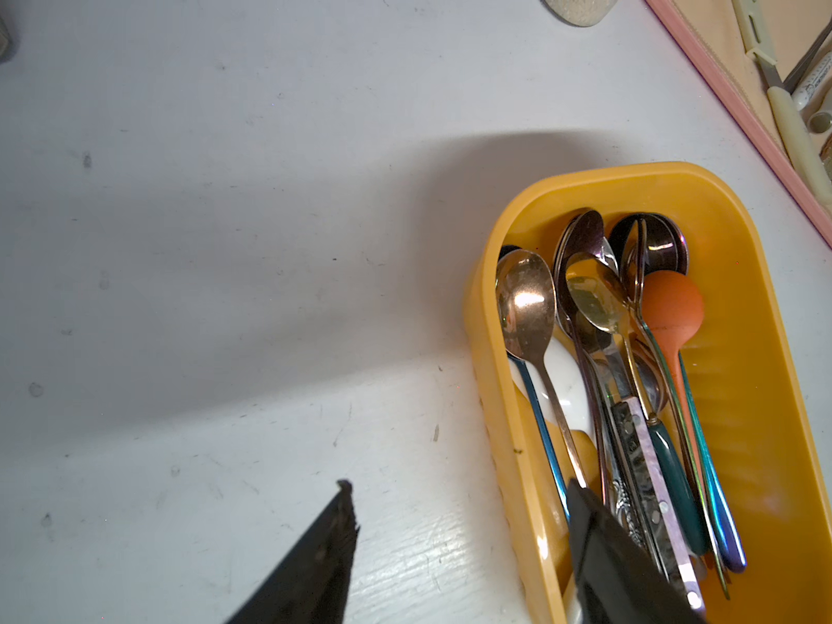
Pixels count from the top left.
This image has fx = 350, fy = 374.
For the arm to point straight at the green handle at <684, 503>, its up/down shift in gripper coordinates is 9.8 cm down.
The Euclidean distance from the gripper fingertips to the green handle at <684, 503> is 17.5 cm.
